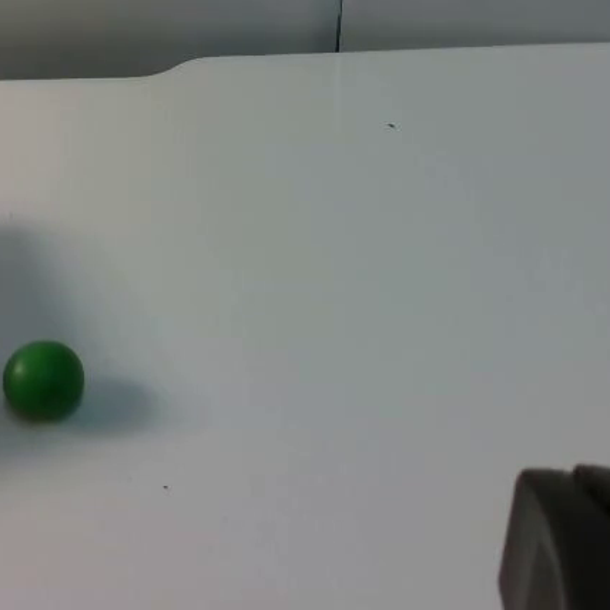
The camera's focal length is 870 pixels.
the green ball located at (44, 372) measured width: 0.04 m
